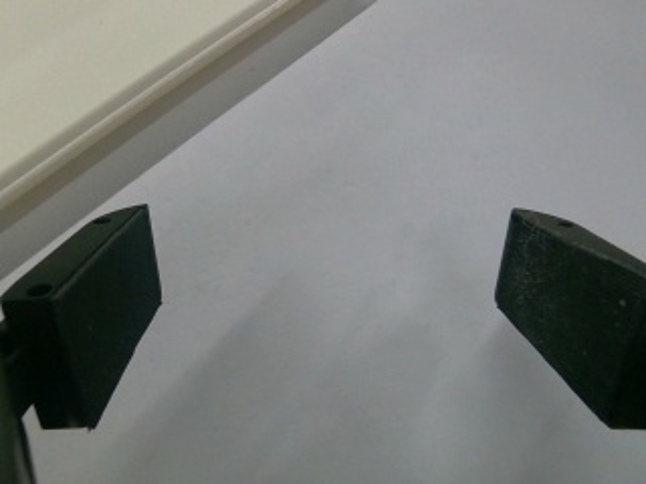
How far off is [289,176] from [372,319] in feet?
0.195

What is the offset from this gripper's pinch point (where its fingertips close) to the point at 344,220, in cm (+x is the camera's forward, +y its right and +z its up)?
(3.2, 0.3, 0.9)

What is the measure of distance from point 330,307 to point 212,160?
7.3cm

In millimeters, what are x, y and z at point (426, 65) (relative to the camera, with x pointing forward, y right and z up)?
(181, 42, 72)

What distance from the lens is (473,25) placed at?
19.3 cm

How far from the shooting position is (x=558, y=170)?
151mm

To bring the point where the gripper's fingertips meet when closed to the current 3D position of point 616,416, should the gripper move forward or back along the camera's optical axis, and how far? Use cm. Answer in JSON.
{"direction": "back", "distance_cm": 3.8}

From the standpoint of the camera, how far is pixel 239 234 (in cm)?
14.3

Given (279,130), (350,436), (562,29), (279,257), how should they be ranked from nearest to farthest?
(350,436) → (279,257) → (279,130) → (562,29)

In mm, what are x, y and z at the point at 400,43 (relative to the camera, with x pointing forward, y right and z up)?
(189, 33, 85)

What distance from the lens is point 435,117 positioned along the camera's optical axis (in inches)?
6.54

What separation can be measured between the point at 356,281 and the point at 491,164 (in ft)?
0.213

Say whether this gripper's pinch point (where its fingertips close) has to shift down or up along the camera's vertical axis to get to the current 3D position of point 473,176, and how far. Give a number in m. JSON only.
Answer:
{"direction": "up", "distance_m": 0.024}

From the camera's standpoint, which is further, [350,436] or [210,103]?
[210,103]

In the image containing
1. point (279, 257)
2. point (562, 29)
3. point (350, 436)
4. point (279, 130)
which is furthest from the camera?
point (562, 29)

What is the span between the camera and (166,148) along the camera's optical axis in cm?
16.5

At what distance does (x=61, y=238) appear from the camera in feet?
0.477

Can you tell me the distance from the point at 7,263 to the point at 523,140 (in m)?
0.184

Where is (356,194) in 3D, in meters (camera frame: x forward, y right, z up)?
(0.149, 0.011, 0.016)

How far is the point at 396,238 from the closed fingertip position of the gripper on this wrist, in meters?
0.034

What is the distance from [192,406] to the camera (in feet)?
0.380

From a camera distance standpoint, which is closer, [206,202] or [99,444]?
[99,444]

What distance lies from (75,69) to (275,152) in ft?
0.361

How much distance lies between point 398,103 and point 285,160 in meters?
0.050

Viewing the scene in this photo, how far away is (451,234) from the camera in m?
0.140

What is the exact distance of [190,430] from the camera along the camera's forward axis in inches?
4.44
